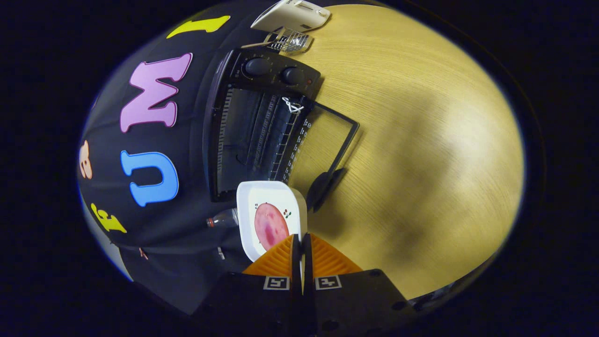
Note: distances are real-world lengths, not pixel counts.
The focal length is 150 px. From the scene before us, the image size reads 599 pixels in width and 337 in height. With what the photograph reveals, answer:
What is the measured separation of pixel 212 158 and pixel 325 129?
0.220 meters

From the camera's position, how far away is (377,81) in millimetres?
177

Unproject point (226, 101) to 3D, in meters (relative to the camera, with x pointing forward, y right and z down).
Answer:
(0.189, -0.120, -0.130)

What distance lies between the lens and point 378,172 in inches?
8.58

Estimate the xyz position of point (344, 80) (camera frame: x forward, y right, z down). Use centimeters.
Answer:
(22.2, 7.3, -19.6)

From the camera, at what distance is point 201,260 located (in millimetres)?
690

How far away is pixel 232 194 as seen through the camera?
324 millimetres

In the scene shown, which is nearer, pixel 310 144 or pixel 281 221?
pixel 281 221

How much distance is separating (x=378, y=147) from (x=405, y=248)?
19.9cm

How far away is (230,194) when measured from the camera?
32.1 cm

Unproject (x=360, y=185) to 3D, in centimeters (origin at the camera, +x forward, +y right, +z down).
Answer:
(24.6, 9.5, 2.0)

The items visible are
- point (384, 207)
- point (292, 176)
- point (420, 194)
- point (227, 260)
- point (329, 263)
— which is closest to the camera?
point (329, 263)

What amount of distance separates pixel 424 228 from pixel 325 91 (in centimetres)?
32.8

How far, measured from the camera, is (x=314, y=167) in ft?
1.028

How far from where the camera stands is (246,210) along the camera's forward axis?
0.829ft

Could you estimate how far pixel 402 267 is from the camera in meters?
0.188

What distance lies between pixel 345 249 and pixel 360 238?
0.196 ft

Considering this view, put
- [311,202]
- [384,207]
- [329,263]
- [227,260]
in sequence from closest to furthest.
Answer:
1. [329,263]
2. [384,207]
3. [311,202]
4. [227,260]

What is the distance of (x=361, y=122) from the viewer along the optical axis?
0.725 ft

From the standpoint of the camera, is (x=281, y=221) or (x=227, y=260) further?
(x=227, y=260)

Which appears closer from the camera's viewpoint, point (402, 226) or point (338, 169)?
point (402, 226)

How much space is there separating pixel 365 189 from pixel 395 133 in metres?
0.115

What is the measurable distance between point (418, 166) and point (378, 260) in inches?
8.39
